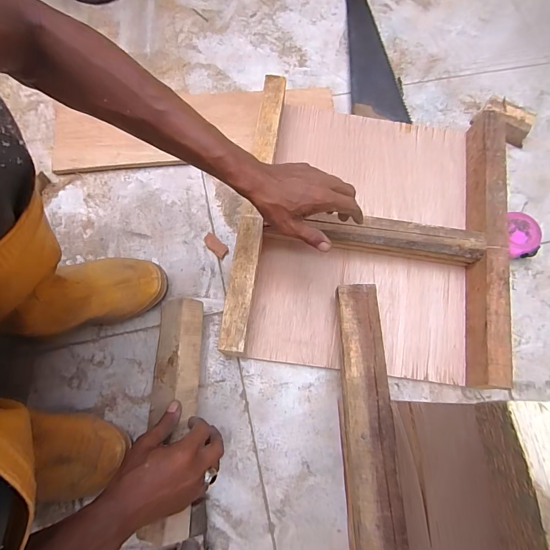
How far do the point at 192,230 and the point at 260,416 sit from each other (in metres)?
0.327

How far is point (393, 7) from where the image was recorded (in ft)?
2.699

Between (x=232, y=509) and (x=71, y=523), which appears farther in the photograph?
(x=232, y=509)

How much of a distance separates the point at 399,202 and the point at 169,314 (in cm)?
42.6

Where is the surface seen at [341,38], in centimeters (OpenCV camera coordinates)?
(14.7, -52.6, 78.2)

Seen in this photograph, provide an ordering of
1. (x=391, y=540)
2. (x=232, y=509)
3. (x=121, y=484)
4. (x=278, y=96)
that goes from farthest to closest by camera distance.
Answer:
(x=278, y=96) → (x=232, y=509) → (x=391, y=540) → (x=121, y=484)

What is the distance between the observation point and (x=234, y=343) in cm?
47.8

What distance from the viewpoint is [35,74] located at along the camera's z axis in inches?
11.59

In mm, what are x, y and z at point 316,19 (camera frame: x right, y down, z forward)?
(94, -580, 797)

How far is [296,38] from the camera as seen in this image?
774 millimetres

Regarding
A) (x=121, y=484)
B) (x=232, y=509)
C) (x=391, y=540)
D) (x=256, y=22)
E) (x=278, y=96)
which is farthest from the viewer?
(x=256, y=22)

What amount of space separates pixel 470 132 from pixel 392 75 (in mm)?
233

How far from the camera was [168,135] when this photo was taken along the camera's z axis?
1.140 ft

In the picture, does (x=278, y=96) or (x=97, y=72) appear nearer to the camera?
(x=97, y=72)

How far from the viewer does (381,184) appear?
616 mm

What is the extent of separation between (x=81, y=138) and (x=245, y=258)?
0.417m

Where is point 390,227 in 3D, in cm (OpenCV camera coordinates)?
(17.5, -7.2, 53.1)

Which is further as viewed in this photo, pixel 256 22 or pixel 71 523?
pixel 256 22

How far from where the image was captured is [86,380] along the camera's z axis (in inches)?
20.63

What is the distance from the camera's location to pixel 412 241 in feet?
1.748

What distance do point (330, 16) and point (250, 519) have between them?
3.268ft

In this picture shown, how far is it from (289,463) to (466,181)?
0.535 m

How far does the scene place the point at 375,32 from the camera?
795 millimetres
